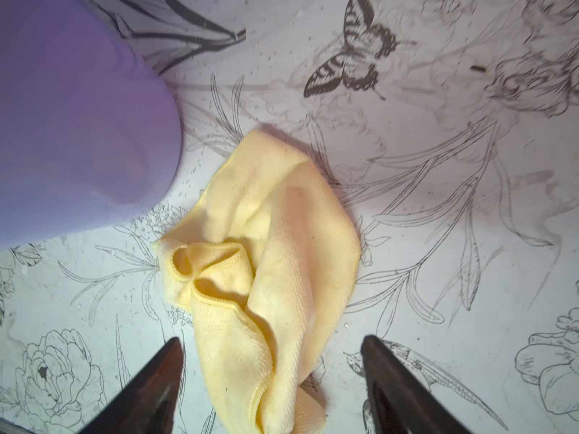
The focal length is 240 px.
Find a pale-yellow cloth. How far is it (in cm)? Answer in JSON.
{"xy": [271, 255], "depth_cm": 18.1}
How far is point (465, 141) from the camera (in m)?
0.189
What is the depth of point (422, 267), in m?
0.197
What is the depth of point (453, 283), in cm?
19.2
